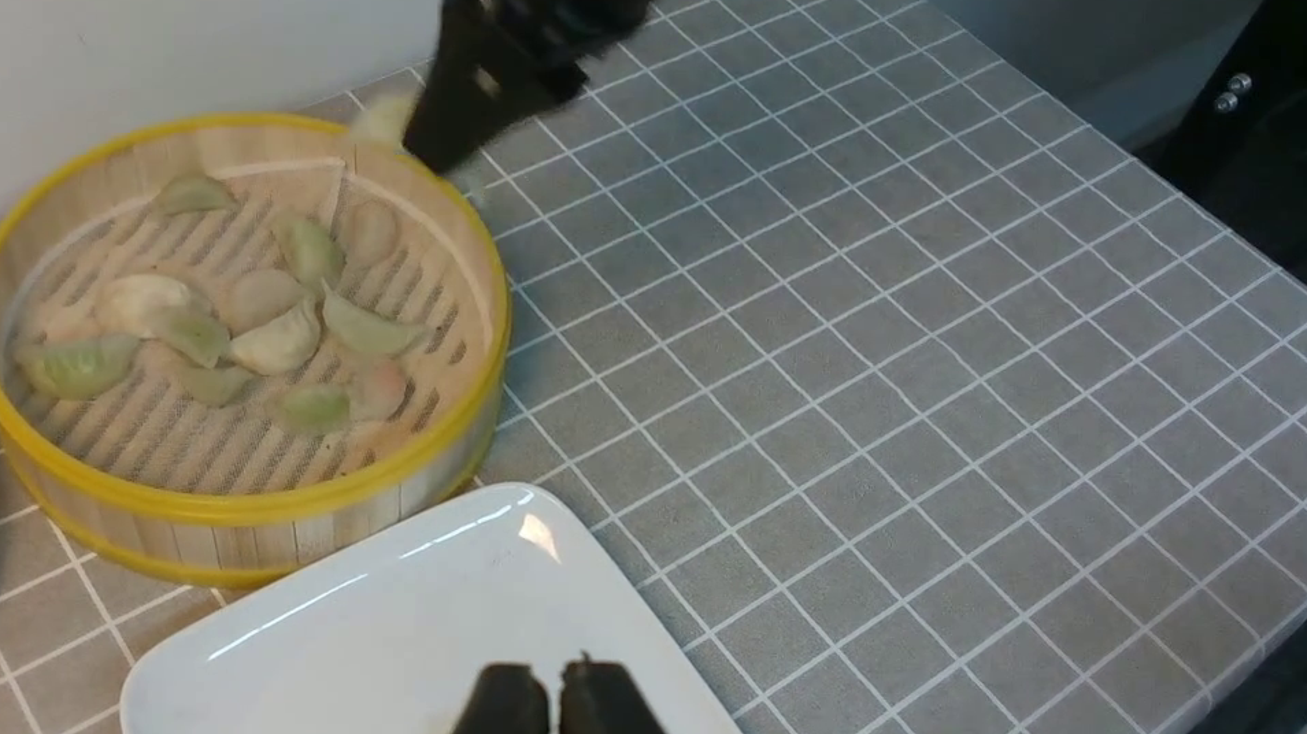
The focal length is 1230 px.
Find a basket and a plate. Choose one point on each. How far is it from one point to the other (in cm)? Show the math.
Basket: at (211, 499), depth ≈ 52.9 cm
Plate: at (296, 697), depth ≈ 55.1 cm
Difference across the image ≈ 9.5 cm
Depth difference = 55.1 − 52.9 = 2.2 cm
Straight-line distance = √(difference across the image² + depth difference²) = √(9.5² + 2.2²) = 9.8 cm
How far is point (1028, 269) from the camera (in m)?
0.79
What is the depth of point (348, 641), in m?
0.57
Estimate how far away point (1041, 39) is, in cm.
140.8
